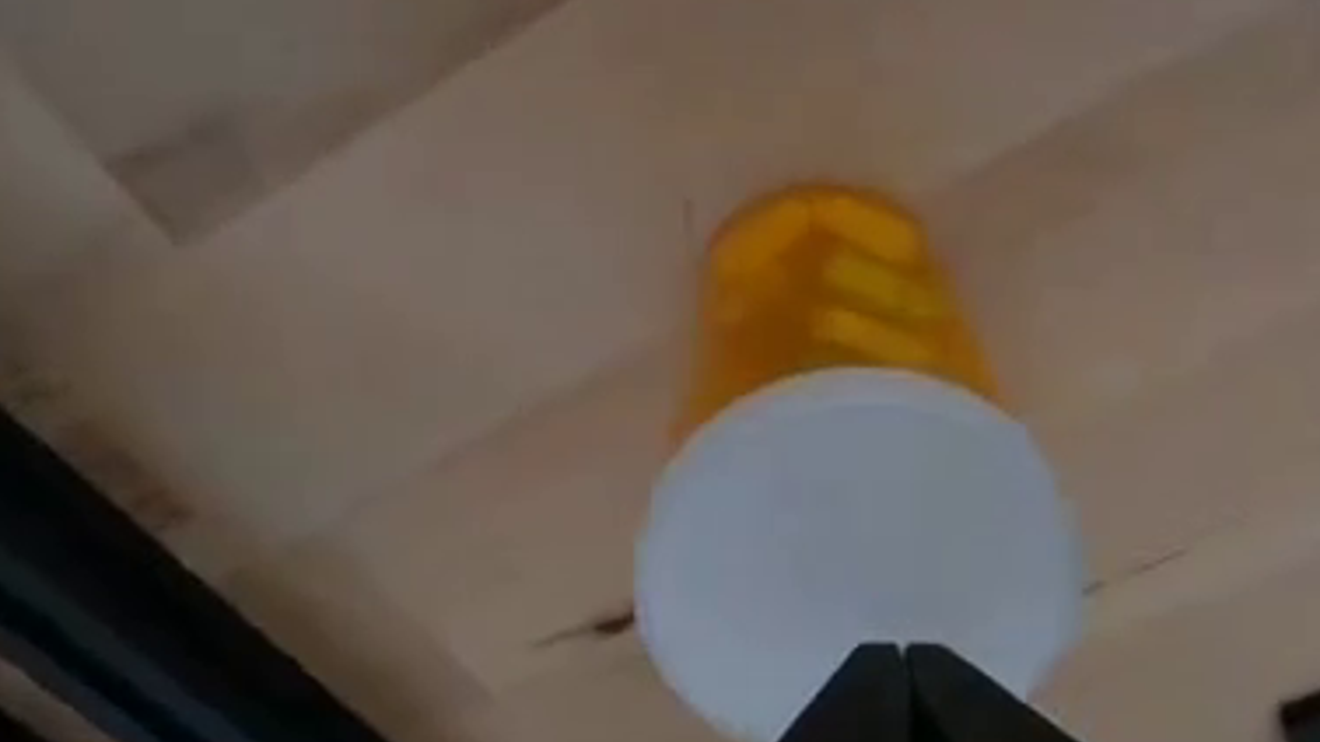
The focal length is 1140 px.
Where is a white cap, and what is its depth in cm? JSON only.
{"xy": [859, 523], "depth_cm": 11.2}
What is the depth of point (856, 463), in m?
0.110
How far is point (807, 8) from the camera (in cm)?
14.6
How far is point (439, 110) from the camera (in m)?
0.151
